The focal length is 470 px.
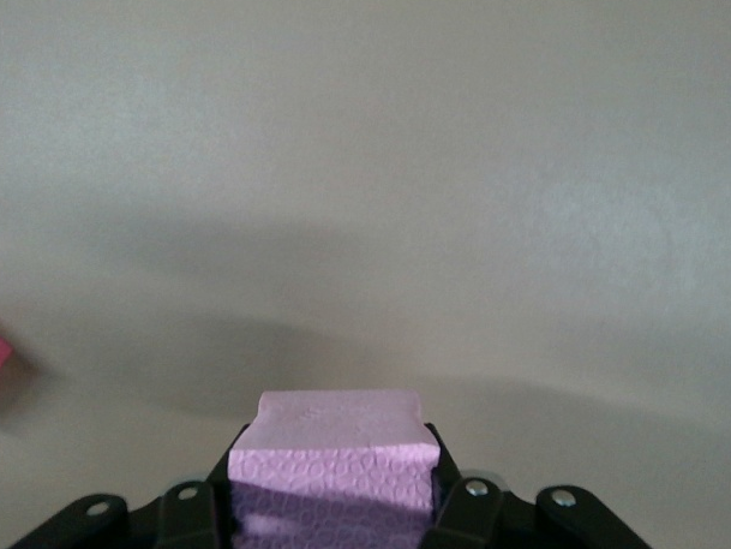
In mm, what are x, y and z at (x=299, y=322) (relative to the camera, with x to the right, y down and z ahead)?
(-42, 30, 296)

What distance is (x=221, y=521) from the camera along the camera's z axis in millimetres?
117

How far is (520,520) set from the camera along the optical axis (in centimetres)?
10.7

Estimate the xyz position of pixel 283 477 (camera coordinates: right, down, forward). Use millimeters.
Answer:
(-23, 58, 132)

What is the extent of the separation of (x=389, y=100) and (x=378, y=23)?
4.5 cm

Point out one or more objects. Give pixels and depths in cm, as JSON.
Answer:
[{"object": "lilac-pink foam cube", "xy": [333, 455], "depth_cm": 13.4}]

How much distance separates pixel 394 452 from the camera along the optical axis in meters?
0.14

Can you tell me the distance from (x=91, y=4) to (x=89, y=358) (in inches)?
9.00

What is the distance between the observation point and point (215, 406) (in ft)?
1.01

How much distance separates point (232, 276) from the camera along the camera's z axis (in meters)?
0.30

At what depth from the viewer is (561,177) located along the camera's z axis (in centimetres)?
26.9

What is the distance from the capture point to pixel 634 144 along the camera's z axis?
0.860ft

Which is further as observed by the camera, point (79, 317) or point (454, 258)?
point (79, 317)

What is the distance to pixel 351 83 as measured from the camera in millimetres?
277

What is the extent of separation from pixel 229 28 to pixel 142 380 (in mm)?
233

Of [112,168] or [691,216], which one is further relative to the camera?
[112,168]

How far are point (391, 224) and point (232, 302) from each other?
0.373ft
